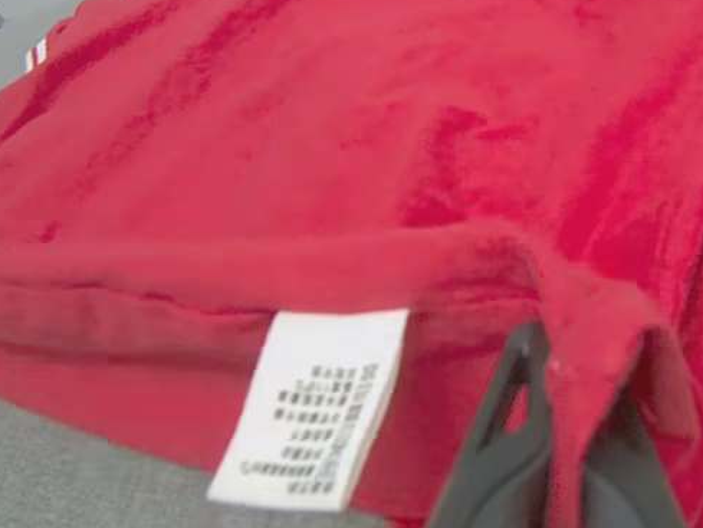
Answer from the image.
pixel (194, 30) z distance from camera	34 cm
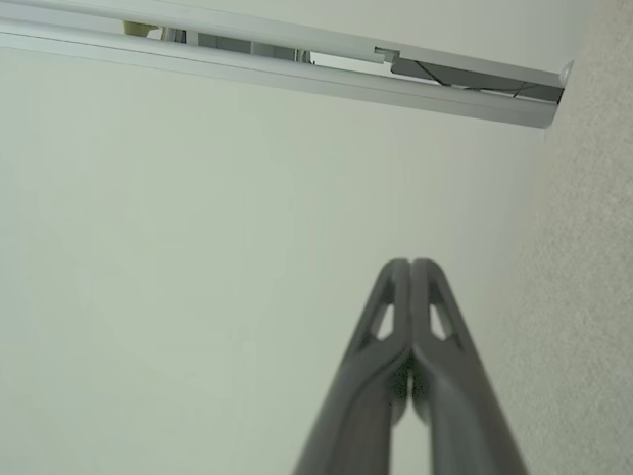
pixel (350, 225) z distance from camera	81 cm
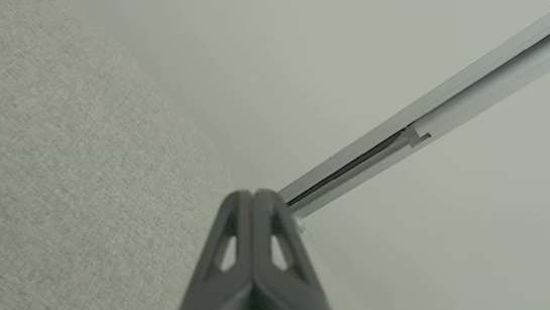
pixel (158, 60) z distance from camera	76 cm
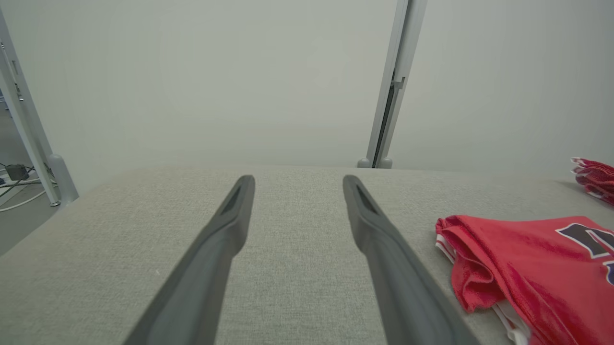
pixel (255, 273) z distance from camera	23 cm
